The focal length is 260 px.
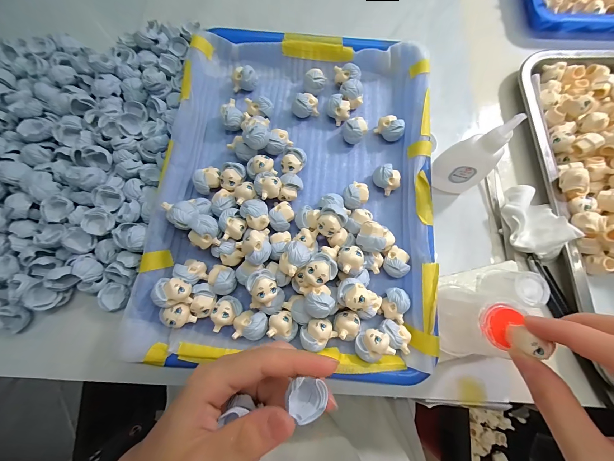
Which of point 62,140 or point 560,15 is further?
point 560,15

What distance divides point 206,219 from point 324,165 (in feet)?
0.424

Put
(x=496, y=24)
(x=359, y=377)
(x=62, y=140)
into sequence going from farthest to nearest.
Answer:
(x=496, y=24), (x=62, y=140), (x=359, y=377)

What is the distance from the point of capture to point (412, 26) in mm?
326

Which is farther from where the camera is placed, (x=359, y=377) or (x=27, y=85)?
(x=27, y=85)

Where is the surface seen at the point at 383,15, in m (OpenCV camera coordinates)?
(0.100, -0.280, 0.338)

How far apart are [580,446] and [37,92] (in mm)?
501

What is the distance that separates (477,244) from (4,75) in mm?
533

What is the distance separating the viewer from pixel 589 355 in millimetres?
131

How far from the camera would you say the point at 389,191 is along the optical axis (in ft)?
0.851

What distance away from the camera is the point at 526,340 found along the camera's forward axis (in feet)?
0.521

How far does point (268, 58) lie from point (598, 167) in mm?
352

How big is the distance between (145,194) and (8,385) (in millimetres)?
731

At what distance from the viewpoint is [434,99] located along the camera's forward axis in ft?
0.986

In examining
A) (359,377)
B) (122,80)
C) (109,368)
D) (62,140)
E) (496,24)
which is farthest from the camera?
(496,24)

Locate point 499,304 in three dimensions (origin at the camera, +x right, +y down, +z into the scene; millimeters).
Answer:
(132, 51, 178)

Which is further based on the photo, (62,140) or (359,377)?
(62,140)

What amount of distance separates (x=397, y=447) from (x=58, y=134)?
1.535 ft

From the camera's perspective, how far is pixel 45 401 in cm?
59.4

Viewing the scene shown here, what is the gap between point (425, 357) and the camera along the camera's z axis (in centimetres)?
20.6

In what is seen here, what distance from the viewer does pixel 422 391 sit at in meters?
0.227

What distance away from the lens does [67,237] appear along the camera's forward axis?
0.742ft

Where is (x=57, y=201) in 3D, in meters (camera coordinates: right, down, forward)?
(-0.223, -0.026, 0.232)
